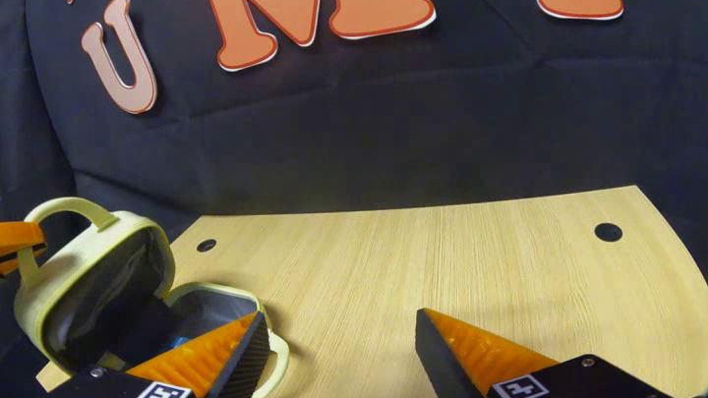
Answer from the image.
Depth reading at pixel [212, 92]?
48.7 cm.

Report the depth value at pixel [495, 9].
31.2 cm.

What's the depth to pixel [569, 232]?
42.1 cm.

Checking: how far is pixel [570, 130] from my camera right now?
40.3 cm.

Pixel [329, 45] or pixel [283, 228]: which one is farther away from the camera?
Pixel [283, 228].

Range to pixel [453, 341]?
11.5 cm.

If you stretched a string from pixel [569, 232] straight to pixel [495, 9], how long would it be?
39.2 cm.

